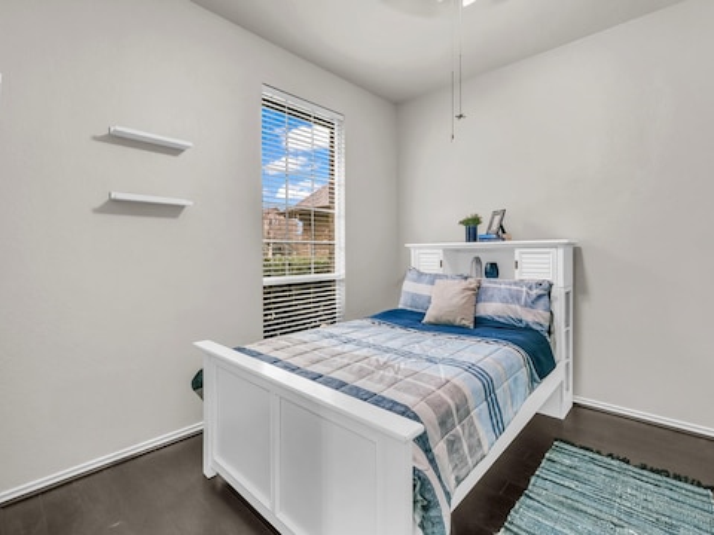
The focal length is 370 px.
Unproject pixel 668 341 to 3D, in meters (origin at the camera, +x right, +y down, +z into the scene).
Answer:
(2.20, 0.52, 2.36)

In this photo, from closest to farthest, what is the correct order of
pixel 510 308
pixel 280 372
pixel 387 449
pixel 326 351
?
pixel 387 449 < pixel 280 372 < pixel 326 351 < pixel 510 308

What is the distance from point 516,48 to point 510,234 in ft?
4.99

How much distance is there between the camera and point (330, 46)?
301cm

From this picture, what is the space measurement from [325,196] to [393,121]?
133 cm

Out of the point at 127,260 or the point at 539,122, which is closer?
the point at 127,260

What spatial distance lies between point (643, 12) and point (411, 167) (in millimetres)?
2231

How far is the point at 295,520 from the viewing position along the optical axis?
150cm

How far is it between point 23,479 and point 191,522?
3.23 ft

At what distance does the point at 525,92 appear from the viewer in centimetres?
302

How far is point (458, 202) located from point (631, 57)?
5.59 ft

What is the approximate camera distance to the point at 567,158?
2798 millimetres

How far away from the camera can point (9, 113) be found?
2.00 meters

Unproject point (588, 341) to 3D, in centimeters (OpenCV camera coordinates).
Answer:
(185, 59, 274)

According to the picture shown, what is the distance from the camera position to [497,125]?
10.5 ft

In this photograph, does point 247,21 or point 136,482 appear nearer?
point 136,482

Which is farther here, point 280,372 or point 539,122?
point 539,122

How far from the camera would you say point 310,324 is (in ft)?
11.2

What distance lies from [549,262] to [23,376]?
3.25 metres

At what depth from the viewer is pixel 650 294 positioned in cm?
243

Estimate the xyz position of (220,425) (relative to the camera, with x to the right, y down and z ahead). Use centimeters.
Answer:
(-69, 82, 198)

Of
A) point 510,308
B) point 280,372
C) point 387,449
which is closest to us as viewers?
point 387,449

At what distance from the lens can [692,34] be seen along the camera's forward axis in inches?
87.6
